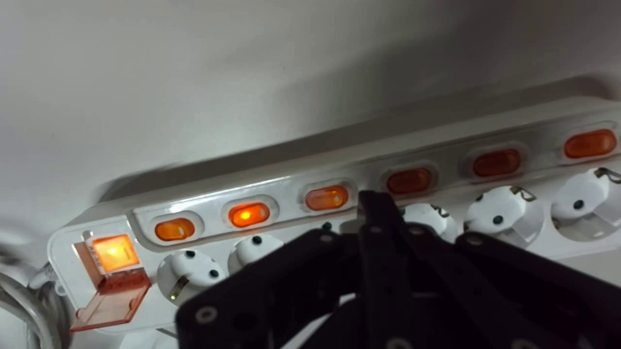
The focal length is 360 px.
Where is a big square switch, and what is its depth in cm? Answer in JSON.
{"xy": [115, 253], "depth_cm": 19.9}
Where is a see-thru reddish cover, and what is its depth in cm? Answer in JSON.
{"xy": [114, 303], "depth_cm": 19.2}
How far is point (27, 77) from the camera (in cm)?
20.2
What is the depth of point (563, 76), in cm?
19.1
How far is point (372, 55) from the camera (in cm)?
19.1
